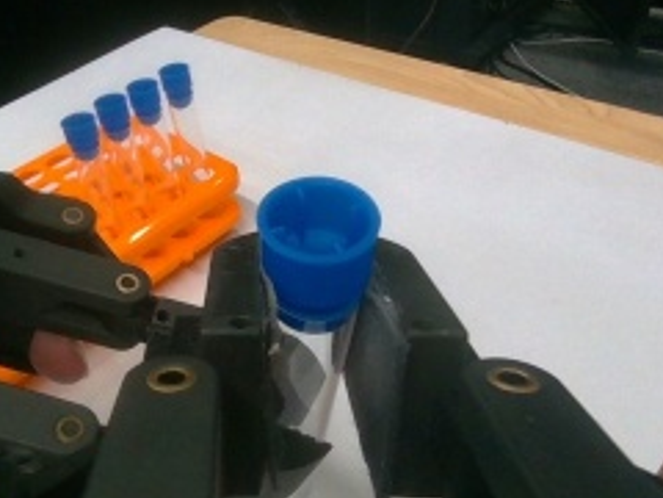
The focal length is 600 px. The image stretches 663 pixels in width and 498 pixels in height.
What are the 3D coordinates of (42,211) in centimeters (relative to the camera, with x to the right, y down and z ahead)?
(-6.5, -0.9, 12.8)

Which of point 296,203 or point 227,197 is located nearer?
point 296,203

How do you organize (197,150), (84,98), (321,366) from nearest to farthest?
(321,366)
(197,150)
(84,98)

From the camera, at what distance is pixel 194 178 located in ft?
1.13

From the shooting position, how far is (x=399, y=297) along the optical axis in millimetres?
80

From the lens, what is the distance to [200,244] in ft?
1.14

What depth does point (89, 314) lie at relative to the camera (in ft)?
0.42

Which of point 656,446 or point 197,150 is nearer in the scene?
point 656,446

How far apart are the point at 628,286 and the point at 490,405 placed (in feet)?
0.99

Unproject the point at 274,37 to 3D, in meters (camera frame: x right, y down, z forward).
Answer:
(-0.063, -0.231, 0.654)

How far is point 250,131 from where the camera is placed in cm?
47.4

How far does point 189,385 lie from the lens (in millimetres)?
64

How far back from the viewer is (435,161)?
1.411ft

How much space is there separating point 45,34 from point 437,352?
1374 millimetres

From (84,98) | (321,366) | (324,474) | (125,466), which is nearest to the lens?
(125,466)

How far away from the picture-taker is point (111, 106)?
28.0cm

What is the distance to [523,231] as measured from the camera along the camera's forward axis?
372 millimetres

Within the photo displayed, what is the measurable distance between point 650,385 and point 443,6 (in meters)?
1.48

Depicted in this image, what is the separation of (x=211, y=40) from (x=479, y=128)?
0.31m

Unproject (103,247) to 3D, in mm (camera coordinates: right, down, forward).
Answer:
(-54, 0, 136)

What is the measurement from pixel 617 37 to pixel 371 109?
4.639 ft

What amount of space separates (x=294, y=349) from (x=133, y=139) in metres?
0.25
